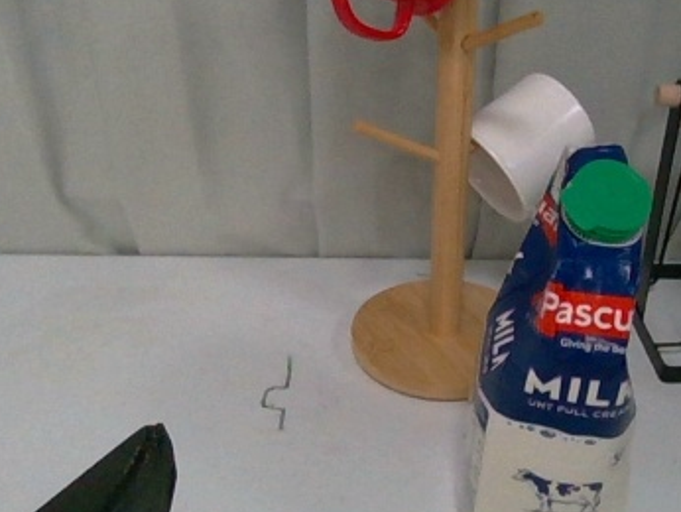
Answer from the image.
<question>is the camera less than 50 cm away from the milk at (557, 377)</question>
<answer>yes</answer>
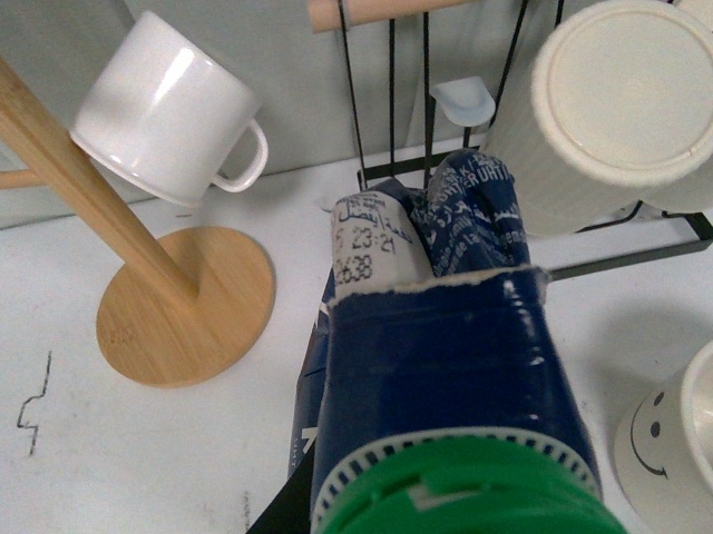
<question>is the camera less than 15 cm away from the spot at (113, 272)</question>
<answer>no</answer>
